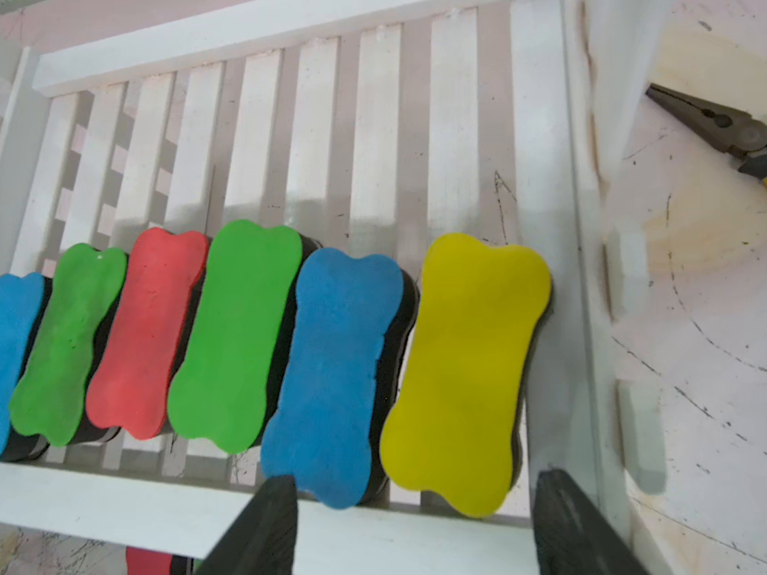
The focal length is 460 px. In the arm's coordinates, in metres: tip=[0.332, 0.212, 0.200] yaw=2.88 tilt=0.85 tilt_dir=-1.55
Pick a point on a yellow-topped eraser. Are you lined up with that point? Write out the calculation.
Yellow-topped eraser: pixel (447, 434)
Spot straight below the gripper: (449, 477)
Gap right in the picture: about -0.001 m
Gap up in the picture: about 0.010 m
Picture right, in the arm's axes = (cos(yaw), sin(yaw)) = (cos(2.88), sin(2.88)) = (-0.966, 0.259)
Picture up, in the arm's axes = (-sin(yaw), cos(yaw)) = (-0.259, -0.966)
Move = gap right * picture right + gap up * picture up = -0.001 * (-0.966, 0.259) + 0.010 * (-0.259, -0.966) = (-0.002, -0.010) m
New position = tip + move = (0.332, 0.212) + (-0.002, -0.010) = (0.330, 0.202) m
Length of the move = sqrt((-0.002)^2 + (-0.010)^2) = 0.010 m
Lined up (within 0.02 m)? 0.010 < 0.02, so yes
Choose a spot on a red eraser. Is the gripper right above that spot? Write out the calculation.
Red eraser: pixel (167, 258)
Spot straight below the gripper: (449, 477)
Gap right in the picture: about -0.108 m
Gap up in the picture: about 0.065 m
Picture right, in the arm's axes = (cos(yaw), sin(yaw)) = (cos(2.88), sin(2.88)) = (-0.966, 0.259)
Picture up, in the arm's axes = (-sin(yaw), cos(yaw)) = (-0.259, -0.966)
Move = gap right * picture right + gap up * picture up = -0.108 * (-0.966, 0.259) + 0.065 * (-0.259, -0.966) = (0.087, -0.091) m
New position = tip + move = (0.332, 0.212) + (0.087, -0.091) = (0.419, 0.121) m
Length of the move = sqrt(0.087^2 + (-0.091)^2) = 0.126 m
Lined up (within 0.02 m)? 0.126 >= 0.02, so no
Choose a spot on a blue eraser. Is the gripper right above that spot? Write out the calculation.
Blue eraser: pixel (357, 298)
Spot straight below the gripper: (449, 477)
Gap right in the picture: about -0.029 m
Gap up in the picture: about 0.047 m
Picture right, in the arm's axes = (cos(yaw), sin(yaw)) = (cos(2.88), sin(2.88)) = (-0.966, 0.259)
Picture up, in the arm's axes = (-sin(yaw), cos(yaw)) = (-0.259, -0.966)
Move = gap right * picture right + gap up * picture up = -0.029 * (-0.966, 0.259) + 0.047 * (-0.259, -0.966) = (0.016, -0.053) m
New position = tip + move = (0.332, 0.212) + (0.016, -0.053) = (0.348, 0.159) m
Length of the move = sqrt(0.016^2 + (-0.053)^2) = 0.055 m
Lined up (within 0.02 m)? 0.055 >= 0.02, so no
